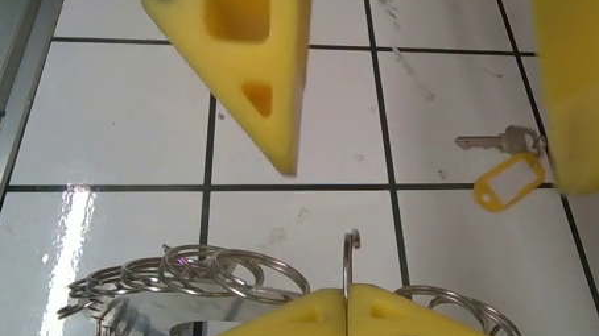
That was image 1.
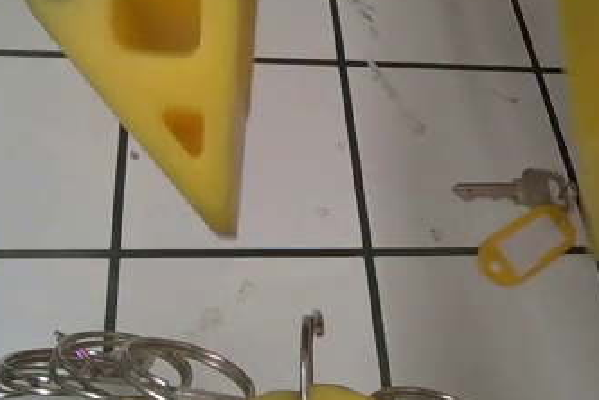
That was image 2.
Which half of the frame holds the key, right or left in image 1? right
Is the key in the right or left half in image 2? right
